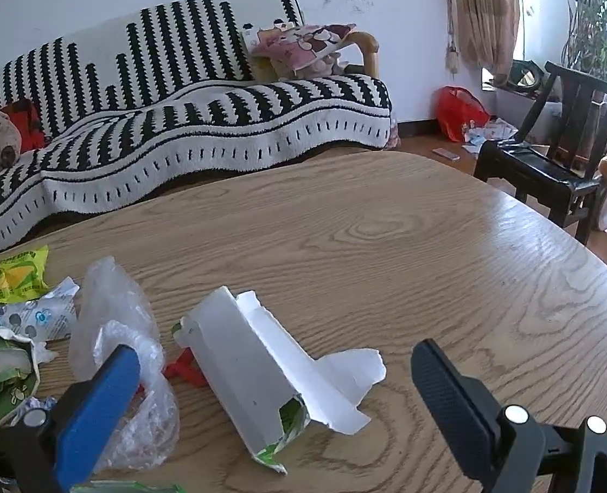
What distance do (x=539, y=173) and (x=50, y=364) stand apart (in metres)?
1.23

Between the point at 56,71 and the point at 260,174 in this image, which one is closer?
the point at 260,174

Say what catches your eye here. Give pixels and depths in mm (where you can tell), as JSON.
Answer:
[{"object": "clear plastic bag", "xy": [123, 333]}, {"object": "black chair", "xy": [551, 160], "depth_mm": 984}, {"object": "striped sofa", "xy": [177, 116], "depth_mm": 824}, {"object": "torn white carton", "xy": [259, 376], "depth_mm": 156}]

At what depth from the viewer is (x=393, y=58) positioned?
5.610 feet

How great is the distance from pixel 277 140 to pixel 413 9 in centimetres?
156.4

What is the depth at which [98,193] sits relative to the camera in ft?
2.50

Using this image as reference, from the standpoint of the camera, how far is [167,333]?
0.755ft

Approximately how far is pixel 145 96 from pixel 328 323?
4.187 feet

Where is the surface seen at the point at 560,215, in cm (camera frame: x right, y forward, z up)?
(81.3, 81.5, 10.1)

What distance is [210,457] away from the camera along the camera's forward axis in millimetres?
150

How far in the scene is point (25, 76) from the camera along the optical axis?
2.988 ft

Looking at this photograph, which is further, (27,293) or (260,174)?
(260,174)

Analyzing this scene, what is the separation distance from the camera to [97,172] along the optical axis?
2.433ft

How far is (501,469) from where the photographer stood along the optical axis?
0.155 feet

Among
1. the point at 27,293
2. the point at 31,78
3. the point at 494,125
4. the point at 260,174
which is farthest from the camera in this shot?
the point at 494,125

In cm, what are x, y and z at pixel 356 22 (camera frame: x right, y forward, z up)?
(31.7, 152.0, 123.1)

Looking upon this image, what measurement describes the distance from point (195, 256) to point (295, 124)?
686mm

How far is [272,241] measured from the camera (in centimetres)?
32.3
